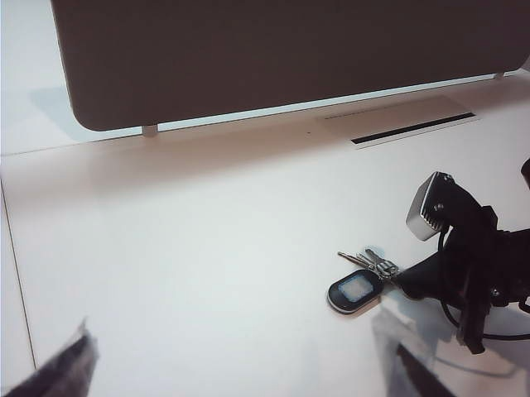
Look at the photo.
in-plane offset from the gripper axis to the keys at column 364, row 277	Right: 110 millimetres, down: 201 millimetres.
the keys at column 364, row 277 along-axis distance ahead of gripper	263 millimetres.
